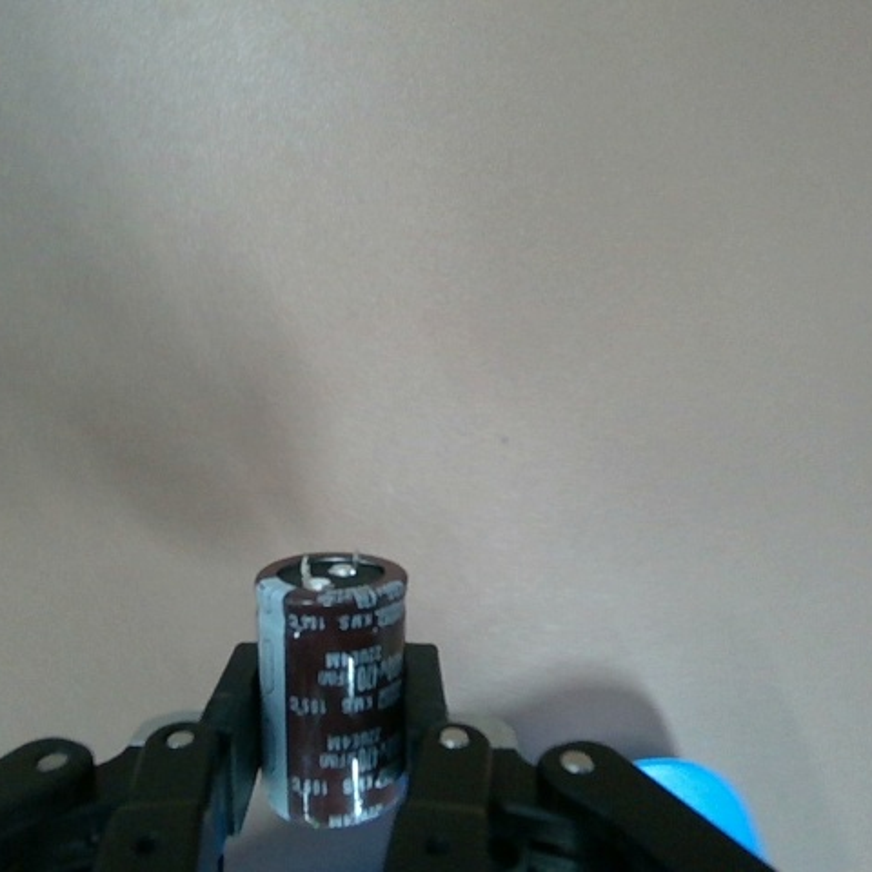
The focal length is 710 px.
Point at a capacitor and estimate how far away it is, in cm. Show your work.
Pixel: (333, 693)
Endpoints: (331, 553), (331, 827)
Size in pixels = 827 - 553 = 274 px
True size ≈ 5.2 cm
Depth = focal length * true size / size in pixels = 710 * 5.2 / 274 = 13.5 cm
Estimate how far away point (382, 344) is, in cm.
21.4
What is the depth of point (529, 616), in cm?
23.6
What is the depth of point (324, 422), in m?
0.216
